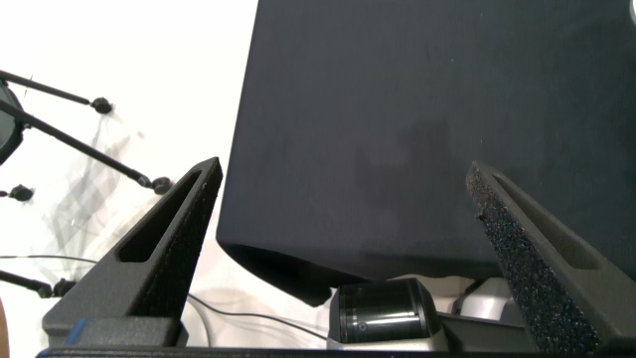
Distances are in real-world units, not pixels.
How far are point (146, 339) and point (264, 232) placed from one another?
375 millimetres

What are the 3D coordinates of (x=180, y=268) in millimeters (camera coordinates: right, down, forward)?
(-38, 25, 89)

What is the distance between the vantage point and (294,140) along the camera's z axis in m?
0.46

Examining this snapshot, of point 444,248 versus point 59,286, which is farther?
point 59,286

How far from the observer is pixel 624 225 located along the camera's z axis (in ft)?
1.04

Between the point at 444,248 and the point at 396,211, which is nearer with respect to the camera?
the point at 444,248

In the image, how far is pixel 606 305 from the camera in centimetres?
6.8

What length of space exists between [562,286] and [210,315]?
4.435 ft

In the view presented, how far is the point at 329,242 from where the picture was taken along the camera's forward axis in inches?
15.90

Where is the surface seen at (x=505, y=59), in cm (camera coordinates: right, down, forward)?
(23.4, -14.9, 39.9)

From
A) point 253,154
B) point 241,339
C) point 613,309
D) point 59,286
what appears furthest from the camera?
point 59,286

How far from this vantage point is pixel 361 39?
0.47 meters

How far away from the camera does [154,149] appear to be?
1.55 meters

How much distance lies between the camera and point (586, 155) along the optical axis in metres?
0.34

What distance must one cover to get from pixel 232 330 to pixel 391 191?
1043 mm

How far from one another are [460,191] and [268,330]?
3.250 ft

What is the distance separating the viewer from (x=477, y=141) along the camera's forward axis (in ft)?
1.26

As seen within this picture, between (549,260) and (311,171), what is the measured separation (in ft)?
1.20

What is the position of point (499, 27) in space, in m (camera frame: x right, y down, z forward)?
(0.234, -0.196, 0.413)

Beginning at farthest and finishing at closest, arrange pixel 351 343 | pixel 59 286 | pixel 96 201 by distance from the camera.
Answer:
pixel 96 201 > pixel 59 286 > pixel 351 343

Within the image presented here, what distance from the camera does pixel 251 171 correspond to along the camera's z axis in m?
0.47

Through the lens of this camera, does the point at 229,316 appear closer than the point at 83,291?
No

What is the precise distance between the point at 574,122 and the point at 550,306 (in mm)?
371
